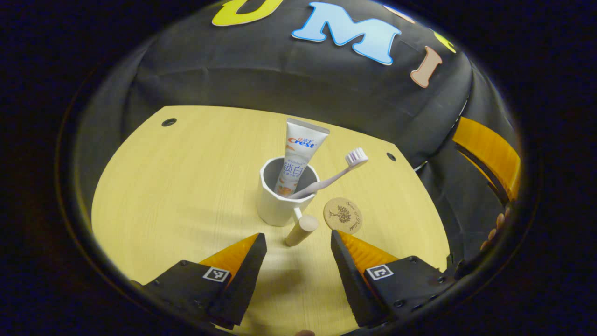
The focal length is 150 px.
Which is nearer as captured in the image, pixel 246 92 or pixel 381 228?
pixel 381 228

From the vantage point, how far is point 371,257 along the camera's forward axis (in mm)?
84

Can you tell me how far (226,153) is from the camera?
30.6cm

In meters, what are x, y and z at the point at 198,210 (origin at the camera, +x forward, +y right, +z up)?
(0.198, -0.165, -0.072)

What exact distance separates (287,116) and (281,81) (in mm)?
153

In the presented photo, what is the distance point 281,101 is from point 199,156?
14.90 inches

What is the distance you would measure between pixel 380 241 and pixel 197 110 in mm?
732

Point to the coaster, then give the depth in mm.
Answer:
(343, 215), 275 mm

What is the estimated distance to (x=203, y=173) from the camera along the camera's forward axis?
252 mm

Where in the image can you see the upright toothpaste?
[301, 149]

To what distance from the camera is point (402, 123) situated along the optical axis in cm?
54.9

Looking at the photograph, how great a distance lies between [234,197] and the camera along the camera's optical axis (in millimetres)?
240

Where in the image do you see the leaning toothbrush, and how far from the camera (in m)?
(321, 185), 0.150 m

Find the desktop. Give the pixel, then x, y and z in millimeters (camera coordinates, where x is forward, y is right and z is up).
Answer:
(186,187), at (220, -207, -32)

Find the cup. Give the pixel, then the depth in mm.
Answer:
(279, 200), 158 mm

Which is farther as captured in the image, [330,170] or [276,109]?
[276,109]

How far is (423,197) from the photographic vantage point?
0.417 m

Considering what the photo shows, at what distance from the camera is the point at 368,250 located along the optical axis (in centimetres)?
9.6

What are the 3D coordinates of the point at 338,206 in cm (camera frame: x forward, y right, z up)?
(28.7, 8.2, -8.1)

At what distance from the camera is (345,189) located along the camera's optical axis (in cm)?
32.8

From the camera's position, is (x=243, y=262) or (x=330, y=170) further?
(x=330, y=170)

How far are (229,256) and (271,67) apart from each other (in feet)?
1.864
